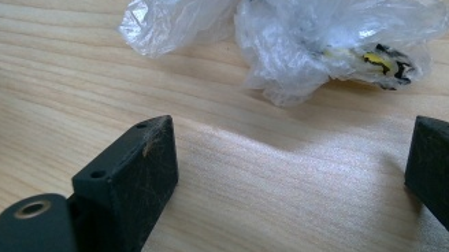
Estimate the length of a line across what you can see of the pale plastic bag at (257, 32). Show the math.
True span ~ 10.3 cm
Endpoints: (122, 32), (445, 32)
Span in pixels = 445 - 122 = 323 px
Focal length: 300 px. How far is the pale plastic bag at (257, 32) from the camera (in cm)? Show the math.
Distance from the camera = focal length * true span / span in pixels = 300 * 10.3 / 323 = 9.6 cm
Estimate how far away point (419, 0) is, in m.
0.103
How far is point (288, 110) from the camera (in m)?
0.113
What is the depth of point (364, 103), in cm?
11.4
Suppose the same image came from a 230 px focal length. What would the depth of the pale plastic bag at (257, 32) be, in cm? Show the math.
Distance from the camera = focal length * true span / span in pixels = 230 * 10.3 / 323 = 7.3 cm
